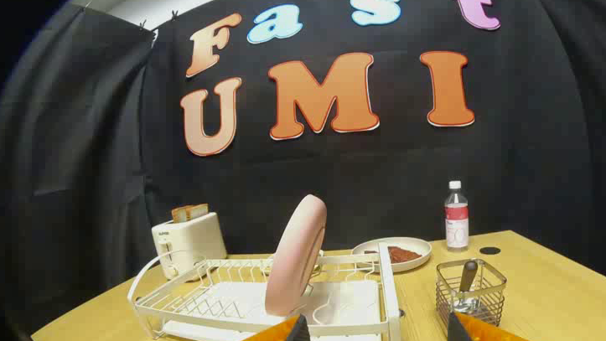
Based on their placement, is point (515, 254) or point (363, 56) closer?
point (515, 254)

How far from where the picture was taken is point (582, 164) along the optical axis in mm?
578

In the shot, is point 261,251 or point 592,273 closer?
point 592,273

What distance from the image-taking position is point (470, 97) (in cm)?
74.7

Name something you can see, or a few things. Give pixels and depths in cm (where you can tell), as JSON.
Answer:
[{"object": "water bottle", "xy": [455, 215]}, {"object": "small wire basket", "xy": [473, 291]}, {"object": "white toaster", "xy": [188, 240], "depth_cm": 61.7}, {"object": "pink plate", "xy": [296, 255], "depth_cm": 31.1}, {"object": "white wire dish rack", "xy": [212, 302]}]

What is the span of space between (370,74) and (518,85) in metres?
0.522

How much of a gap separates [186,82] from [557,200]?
1.509 meters

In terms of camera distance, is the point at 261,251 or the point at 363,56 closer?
the point at 363,56

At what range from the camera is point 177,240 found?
0.603 meters

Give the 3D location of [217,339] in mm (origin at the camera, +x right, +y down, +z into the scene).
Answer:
(-137, 252, 297)

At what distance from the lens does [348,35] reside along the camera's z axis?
0.865 metres

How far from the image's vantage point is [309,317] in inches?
14.40

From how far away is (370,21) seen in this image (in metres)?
0.845

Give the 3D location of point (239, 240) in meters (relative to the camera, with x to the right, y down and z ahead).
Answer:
(-0.244, 0.280, 0.966)

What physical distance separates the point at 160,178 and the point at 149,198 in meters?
0.111

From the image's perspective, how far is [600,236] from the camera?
1.561 ft

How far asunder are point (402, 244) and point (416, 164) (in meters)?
0.292

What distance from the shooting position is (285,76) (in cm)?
91.9
